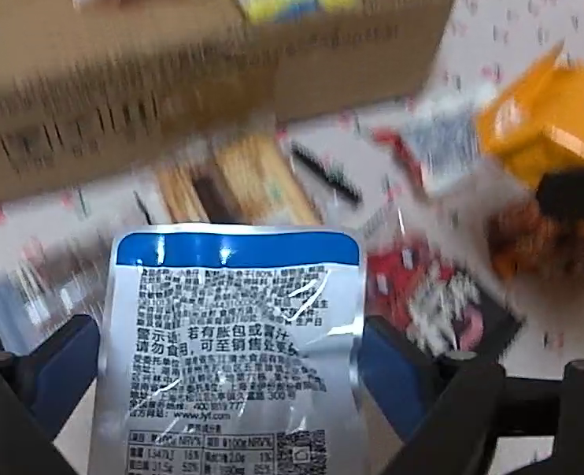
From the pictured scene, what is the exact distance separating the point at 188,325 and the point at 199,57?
125 millimetres

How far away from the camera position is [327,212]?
0.923 ft

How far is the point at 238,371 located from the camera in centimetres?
14.5

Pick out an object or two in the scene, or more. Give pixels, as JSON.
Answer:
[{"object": "blue band", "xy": [237, 249]}]

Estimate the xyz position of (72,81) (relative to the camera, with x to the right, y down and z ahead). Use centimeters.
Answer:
(-8.5, -6.0, 21.0)

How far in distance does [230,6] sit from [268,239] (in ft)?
0.715

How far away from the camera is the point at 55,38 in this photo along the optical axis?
30.0 cm

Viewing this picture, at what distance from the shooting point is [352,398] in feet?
0.476

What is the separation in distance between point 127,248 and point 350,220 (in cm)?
14.4

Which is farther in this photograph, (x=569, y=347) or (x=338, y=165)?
(x=338, y=165)

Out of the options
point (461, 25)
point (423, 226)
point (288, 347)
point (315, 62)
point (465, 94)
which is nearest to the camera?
point (288, 347)

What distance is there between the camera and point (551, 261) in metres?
0.263

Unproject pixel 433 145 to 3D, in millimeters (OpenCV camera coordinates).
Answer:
(72, -46, 290)

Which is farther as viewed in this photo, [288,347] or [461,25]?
[461,25]

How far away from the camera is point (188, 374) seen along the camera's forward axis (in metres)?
0.144

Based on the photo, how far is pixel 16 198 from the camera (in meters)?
0.256

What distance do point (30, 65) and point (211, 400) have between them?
0.760 ft

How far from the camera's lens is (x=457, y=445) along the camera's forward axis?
0.075 meters
